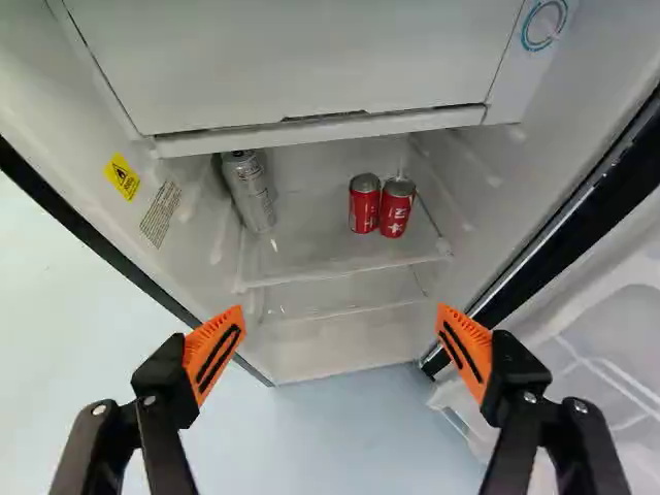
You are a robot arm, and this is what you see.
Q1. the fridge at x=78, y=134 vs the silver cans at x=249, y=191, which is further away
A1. the silver cans

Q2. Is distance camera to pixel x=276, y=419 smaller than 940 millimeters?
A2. yes

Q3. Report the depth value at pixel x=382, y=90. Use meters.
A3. 0.22 meters

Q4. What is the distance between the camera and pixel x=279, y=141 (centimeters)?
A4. 25 centimeters

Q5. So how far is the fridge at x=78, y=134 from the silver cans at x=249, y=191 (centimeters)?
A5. 24 centimeters

